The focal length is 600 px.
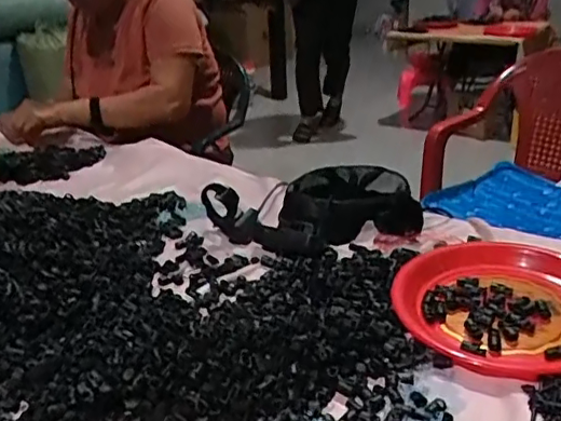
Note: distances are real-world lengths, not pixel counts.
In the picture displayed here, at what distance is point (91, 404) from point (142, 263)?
306 mm

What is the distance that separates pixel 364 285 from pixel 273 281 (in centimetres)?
12.0

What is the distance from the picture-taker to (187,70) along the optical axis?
4.591 feet

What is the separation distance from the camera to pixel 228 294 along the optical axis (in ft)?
2.580

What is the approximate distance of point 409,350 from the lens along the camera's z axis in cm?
64.8

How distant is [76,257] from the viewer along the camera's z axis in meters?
0.821

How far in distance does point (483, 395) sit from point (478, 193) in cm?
109.4

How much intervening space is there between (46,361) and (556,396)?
515 mm

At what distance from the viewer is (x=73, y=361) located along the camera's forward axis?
25.01 inches

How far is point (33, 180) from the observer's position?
1218 mm

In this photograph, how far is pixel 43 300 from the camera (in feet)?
2.422

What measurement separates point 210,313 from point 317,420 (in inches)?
9.19

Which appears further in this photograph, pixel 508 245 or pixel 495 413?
pixel 508 245

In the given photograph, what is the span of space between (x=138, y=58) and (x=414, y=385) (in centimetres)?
112.6

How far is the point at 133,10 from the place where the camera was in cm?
142.7

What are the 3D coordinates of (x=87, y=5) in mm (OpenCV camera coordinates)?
(-446, -475, 1429)

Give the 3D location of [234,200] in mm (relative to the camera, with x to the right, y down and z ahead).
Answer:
(-71, -16, 941)

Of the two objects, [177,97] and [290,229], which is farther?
[177,97]

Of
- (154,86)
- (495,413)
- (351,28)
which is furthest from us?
(351,28)

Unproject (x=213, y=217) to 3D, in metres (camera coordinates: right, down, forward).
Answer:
(-0.107, 0.011, 0.971)

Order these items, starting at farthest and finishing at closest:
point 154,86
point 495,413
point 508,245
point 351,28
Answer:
point 351,28
point 154,86
point 508,245
point 495,413

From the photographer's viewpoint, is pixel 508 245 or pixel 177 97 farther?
pixel 177 97

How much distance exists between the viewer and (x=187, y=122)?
4.807 ft
